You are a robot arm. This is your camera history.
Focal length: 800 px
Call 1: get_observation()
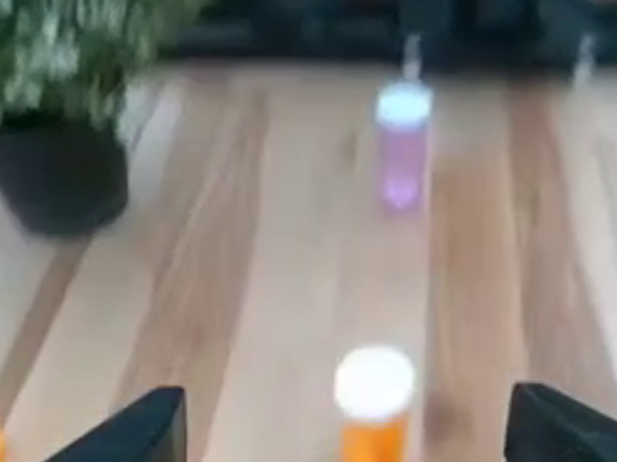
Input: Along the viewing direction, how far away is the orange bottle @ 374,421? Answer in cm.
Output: 26.3 cm
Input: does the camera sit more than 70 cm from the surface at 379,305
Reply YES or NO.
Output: NO
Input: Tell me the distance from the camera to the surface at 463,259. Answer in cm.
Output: 40.1 cm
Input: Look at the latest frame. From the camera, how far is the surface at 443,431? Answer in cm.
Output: 32.3 cm
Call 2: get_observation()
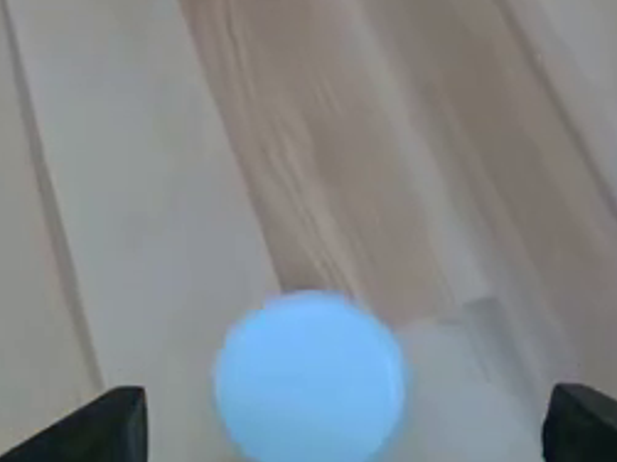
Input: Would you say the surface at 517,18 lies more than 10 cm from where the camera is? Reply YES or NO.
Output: YES
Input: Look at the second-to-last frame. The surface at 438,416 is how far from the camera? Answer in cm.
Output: 32.9 cm
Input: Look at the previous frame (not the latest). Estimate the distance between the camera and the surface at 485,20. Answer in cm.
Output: 52.2 cm
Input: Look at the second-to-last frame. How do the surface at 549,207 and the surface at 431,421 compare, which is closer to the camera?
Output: the surface at 431,421
